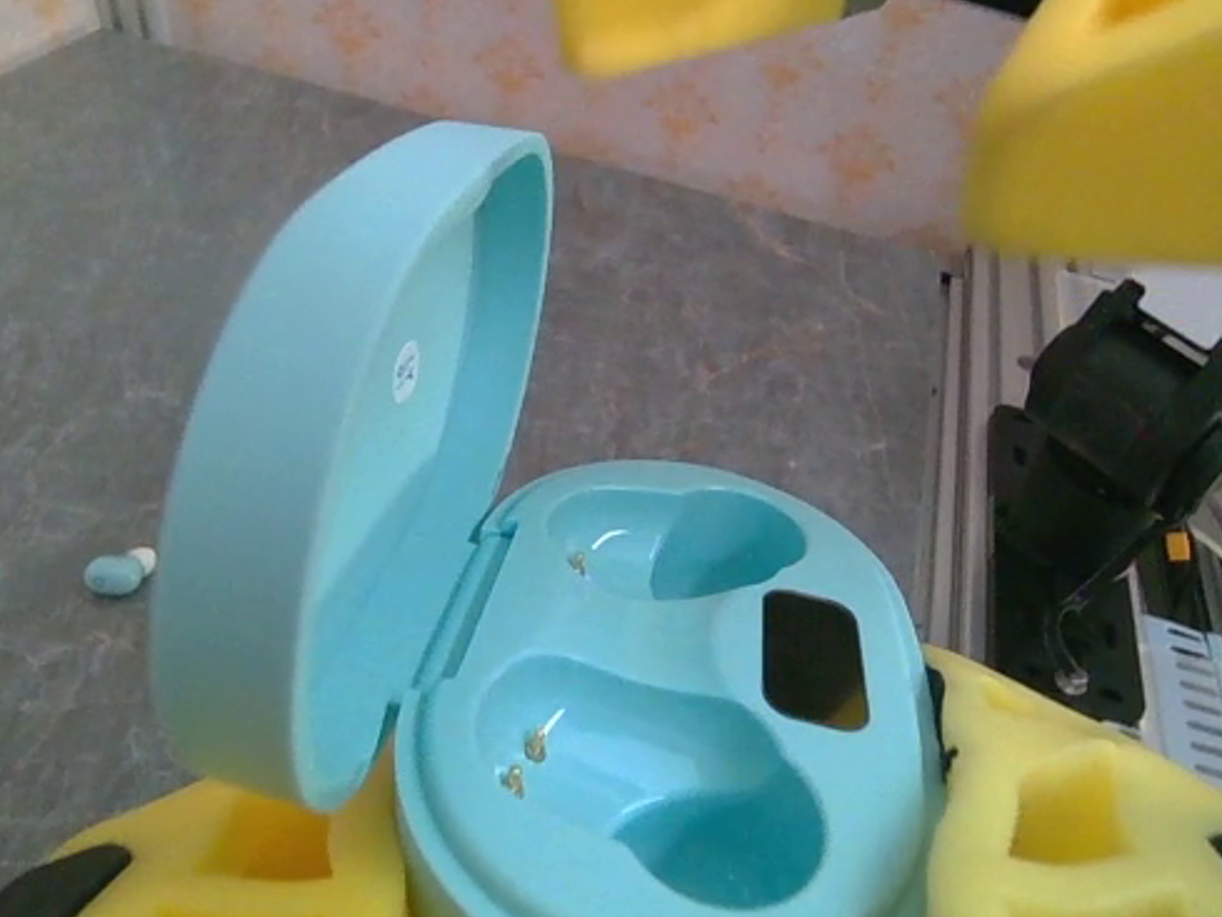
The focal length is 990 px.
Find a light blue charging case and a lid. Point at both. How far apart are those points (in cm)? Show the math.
Light blue charging case: pixel (568, 653), depth ≈ 7.5 cm
Lid: pixel (368, 520), depth ≈ 7.9 cm
Offset across the image ≈ 1.9 cm
Depth offset = 7.9 - 7.5 = 0.4 cm
Straight-line distance = sqrt(offset across the image^2 + depth offset^2) = sqrt(1.9^2 + 0.4^2) = 1.9 cm
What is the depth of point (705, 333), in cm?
61.1
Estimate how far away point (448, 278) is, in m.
0.091
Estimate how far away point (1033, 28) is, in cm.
6.8
